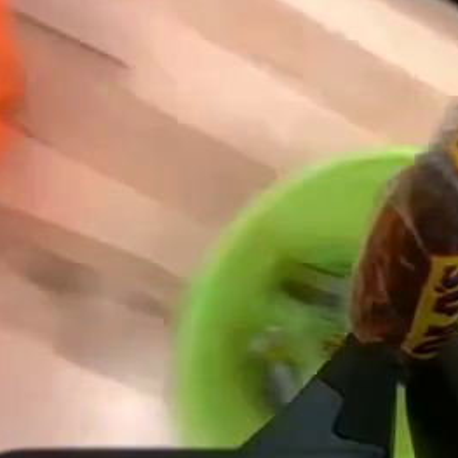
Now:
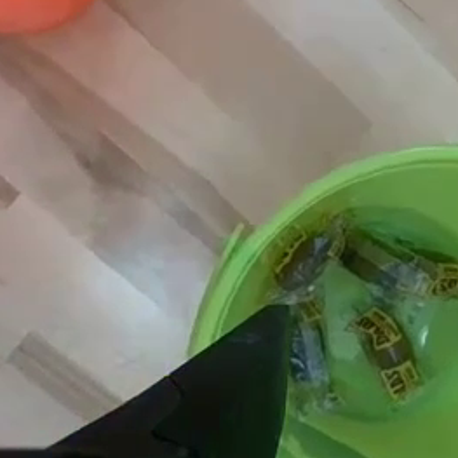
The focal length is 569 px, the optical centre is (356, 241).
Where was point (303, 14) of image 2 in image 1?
[198, 99]
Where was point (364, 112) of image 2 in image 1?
[274, 166]
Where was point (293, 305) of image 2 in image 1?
[262, 349]
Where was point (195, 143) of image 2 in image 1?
[131, 233]
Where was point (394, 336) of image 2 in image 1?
hidden
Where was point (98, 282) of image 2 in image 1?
[70, 385]
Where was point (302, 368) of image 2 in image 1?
[281, 405]
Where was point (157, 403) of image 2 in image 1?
on the gripper
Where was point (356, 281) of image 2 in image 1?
[308, 313]
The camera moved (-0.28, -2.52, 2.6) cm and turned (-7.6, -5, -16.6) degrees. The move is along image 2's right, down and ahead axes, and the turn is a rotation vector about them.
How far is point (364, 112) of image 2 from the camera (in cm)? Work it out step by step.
Same point in image 1: (274, 166)
Lens distortion: small
Without the rotation = (274, 166) rotated by (7.6, 5, 16.6) degrees = (358, 75)
Shift in y = 75 - 112 = -37 px
Pixels from centre = 75 - 241 = -166 px
Depth = (focal length * move down - pixels from centre * move ahead) / shift = (569 * (-2.52) - (-166) * 2.6) / (-37) = (-1433.88 - (-431.6)) / (-37) = -1002.28 / (-37) = 27.1 cm
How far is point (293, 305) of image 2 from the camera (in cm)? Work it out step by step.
Same point in image 1: (262, 349)
Lens distortion: small
Without the rotation = (262, 349) rotated by (7.6, 5, 16.6) degrees = (297, 249)
Shift in y = 249 - 305 = -56 px
Pixels from centre = 249 - 241 = 8 px
Depth = (focal length * move down - pixels from centre * move ahead) / shift = (569 * (-2.52) - 8 * 2.6) / (-56) = (-1433.88 - 20.8) / (-56) = -1454.68 / (-56) = 26.0 cm
